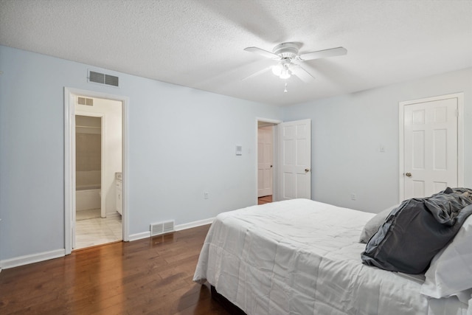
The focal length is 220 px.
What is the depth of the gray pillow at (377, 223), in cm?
145.0
